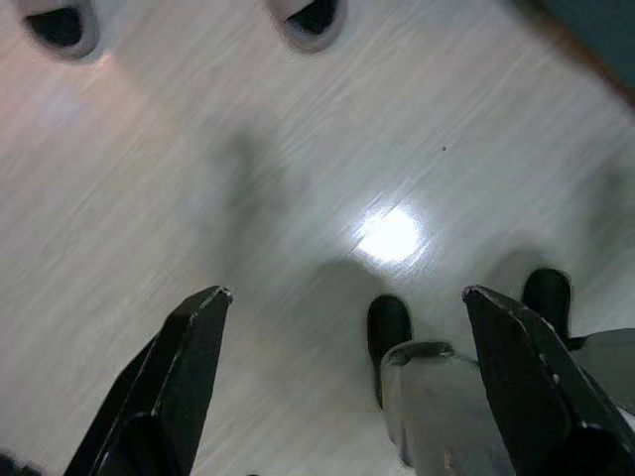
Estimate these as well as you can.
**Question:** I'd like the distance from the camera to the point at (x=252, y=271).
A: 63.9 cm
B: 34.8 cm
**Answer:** A

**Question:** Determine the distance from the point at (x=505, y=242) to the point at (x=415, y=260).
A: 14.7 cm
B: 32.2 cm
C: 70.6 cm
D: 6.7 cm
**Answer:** A

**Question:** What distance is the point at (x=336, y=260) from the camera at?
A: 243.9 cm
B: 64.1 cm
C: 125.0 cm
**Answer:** B

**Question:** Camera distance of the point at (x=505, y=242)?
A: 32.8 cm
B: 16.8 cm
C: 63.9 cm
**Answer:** C

